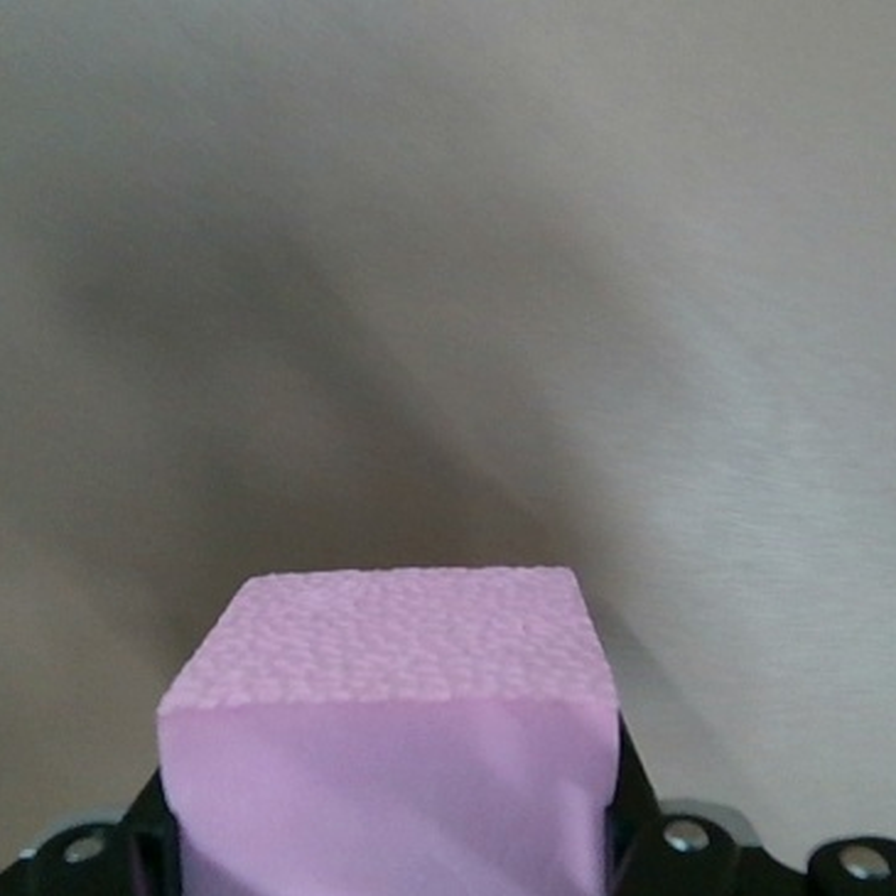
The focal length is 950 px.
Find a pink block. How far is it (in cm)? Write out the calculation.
Location: (393, 740)
Edge pixels: (163, 773), (614, 773)
Size in the image = 614 − 163 = 451 px
True size ≈ 5.7 cm
Distance from the camera = focal length × true size / size in the image = 950 × 5.7 / 451 = 12.0 cm
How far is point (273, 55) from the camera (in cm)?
19.4
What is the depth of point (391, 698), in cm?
11.8
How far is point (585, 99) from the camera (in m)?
0.191
